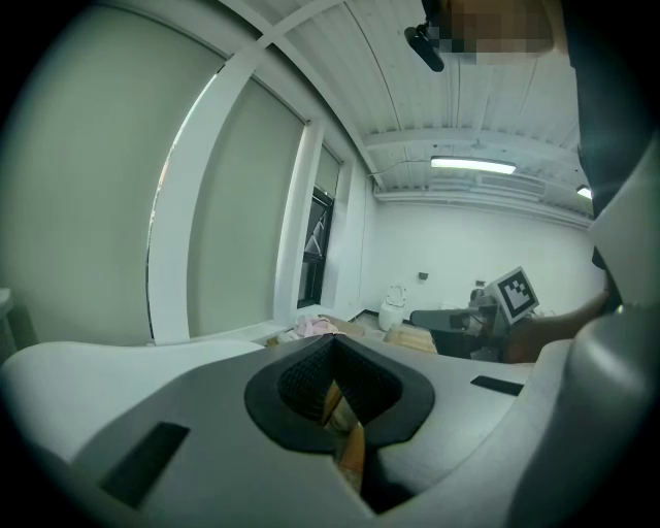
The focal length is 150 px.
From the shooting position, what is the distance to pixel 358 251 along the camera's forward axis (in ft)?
9.362

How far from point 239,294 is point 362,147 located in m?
2.509

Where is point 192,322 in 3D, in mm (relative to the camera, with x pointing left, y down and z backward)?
(987, 445, -838)

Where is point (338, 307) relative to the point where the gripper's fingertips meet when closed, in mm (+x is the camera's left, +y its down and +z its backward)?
(-100, 721, -2315)

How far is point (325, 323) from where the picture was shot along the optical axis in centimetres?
107.9

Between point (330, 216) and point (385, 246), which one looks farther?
point (385, 246)

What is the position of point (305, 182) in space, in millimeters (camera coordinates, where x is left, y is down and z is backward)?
(259, -767, -1435)

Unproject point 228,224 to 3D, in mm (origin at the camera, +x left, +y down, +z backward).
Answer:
(774, -264, -1026)

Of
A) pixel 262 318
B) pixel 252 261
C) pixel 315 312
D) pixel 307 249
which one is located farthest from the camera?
pixel 307 249

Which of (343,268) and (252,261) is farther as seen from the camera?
(343,268)

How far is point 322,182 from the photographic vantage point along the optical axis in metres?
2.029

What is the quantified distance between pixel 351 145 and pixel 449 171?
1.991 metres

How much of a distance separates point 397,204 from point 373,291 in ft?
6.959

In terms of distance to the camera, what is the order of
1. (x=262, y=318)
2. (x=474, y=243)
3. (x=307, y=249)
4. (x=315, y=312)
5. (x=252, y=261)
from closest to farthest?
(x=252, y=261) < (x=262, y=318) < (x=315, y=312) < (x=307, y=249) < (x=474, y=243)

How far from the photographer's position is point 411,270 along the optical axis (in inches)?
126.06

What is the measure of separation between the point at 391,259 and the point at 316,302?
2015 mm

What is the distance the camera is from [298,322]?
44.10 inches

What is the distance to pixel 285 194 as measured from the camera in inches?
57.49

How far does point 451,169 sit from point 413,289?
2.572 metres

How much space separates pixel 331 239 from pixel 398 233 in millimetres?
1850

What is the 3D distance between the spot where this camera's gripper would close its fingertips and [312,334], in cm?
99.1

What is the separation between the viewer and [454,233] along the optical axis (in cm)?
283.0

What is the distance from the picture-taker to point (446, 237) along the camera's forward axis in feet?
9.545

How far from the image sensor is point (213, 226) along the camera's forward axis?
3.062ft

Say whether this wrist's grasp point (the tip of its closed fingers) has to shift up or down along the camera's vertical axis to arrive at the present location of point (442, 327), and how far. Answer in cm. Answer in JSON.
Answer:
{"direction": "down", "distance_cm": 4.6}

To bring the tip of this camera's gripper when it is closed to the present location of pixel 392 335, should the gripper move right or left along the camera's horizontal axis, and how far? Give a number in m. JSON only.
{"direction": "right", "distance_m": 0.440}

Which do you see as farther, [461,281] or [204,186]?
[461,281]
